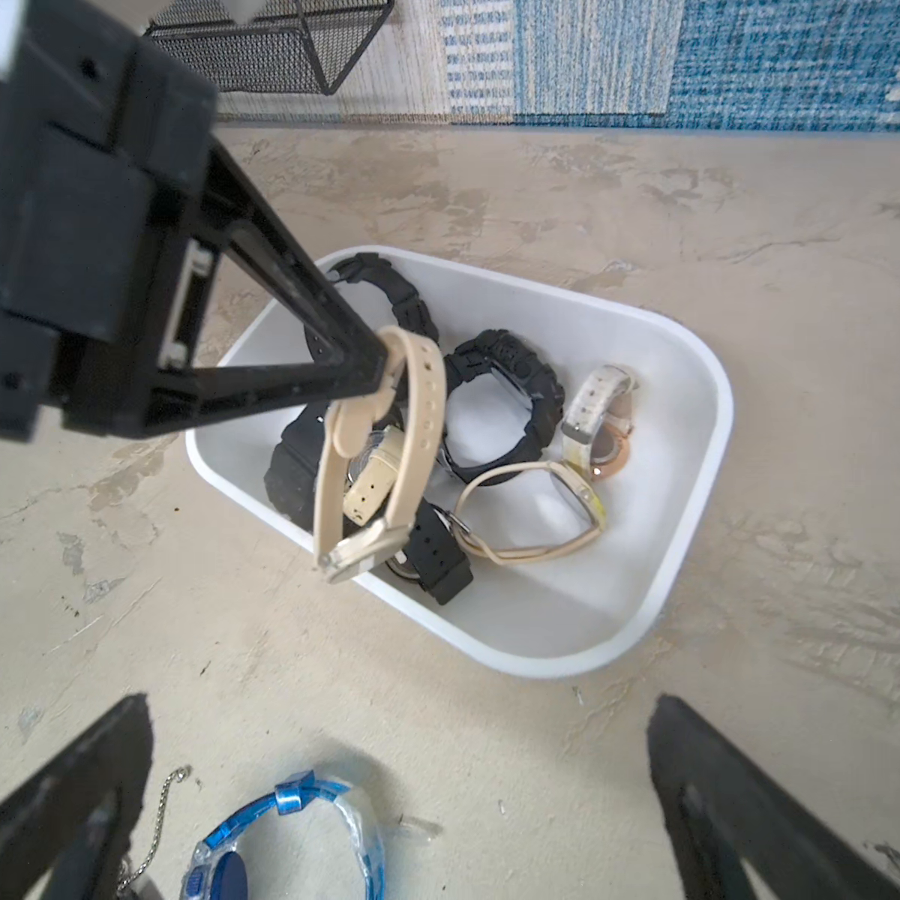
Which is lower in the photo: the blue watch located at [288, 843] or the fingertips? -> The blue watch located at [288, 843]
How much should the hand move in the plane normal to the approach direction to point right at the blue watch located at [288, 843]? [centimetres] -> 5.1 centimetres to the left, 15.9 centimetres down
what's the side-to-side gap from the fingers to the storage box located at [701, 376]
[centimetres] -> 12.9 centimetres to the right
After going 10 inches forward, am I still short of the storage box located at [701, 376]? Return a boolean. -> False
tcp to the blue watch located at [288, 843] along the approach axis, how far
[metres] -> 0.064 metres
